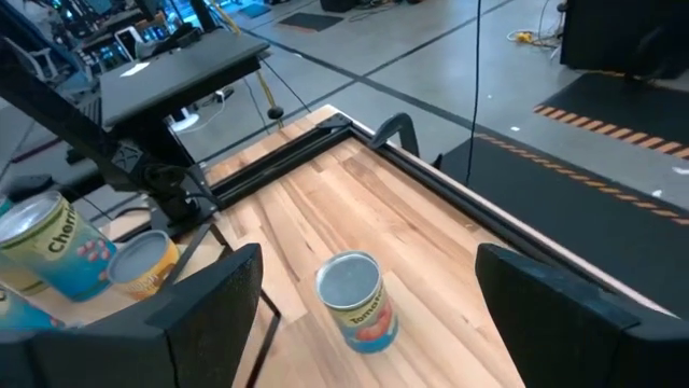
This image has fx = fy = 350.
From the viewpoint of this photo, point (686, 71) is 1.86 m away.
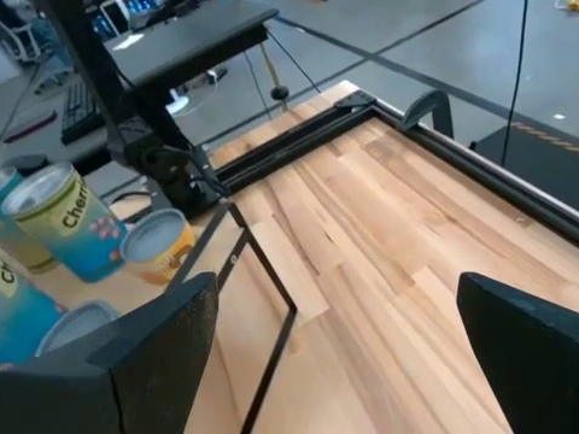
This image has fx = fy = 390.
From the viewpoint of this photo, point (417, 213) is 0.51 m away.
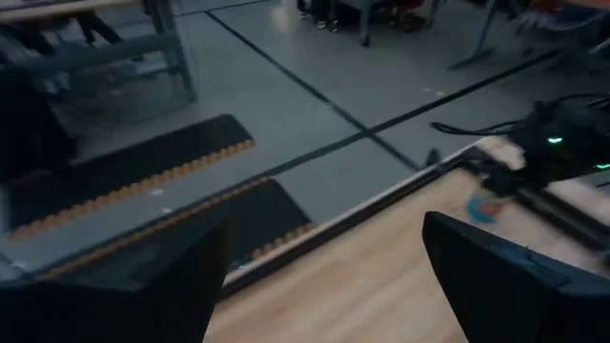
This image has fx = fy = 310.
From the viewpoint of this photo, point (221, 116) is 2.44 m away.
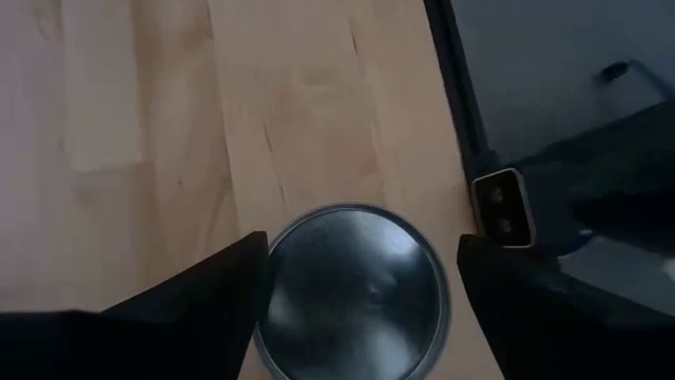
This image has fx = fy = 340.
From the viewpoint of this photo, point (398, 357) is 0.11 m away.
